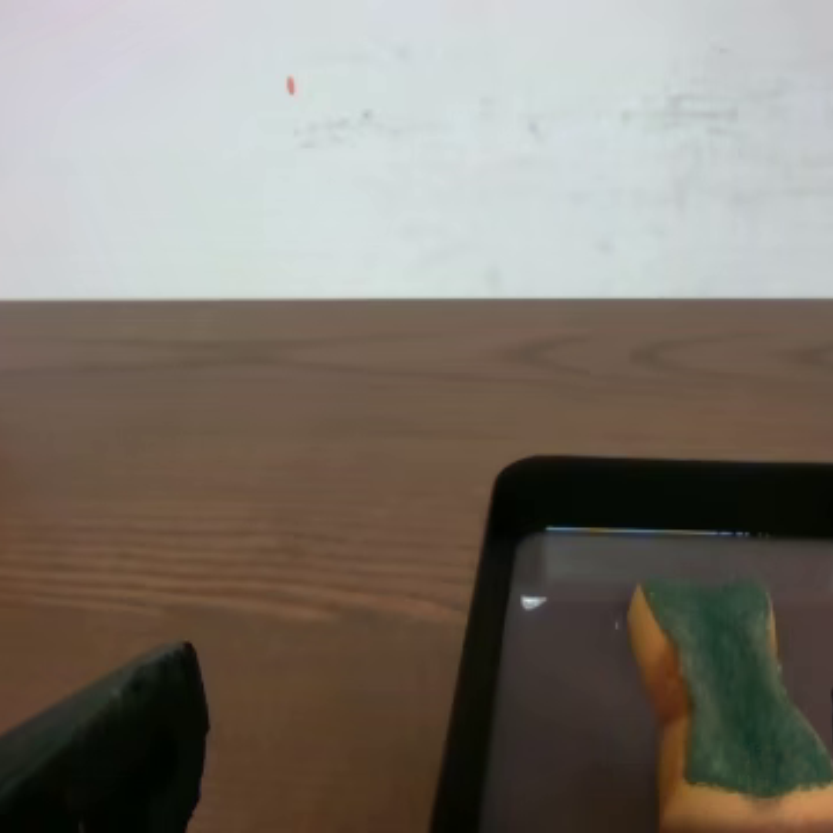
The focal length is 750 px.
Depth-wise, along the approach, the green-topped sponge lies in front of the fingers by 8.4 cm.
Looking through the wrist camera, the vertical separation between the gripper's forward line and the green-topped sponge is 12.4 cm down.
To bring the tool in line with the green-topped sponge, nudge it right.
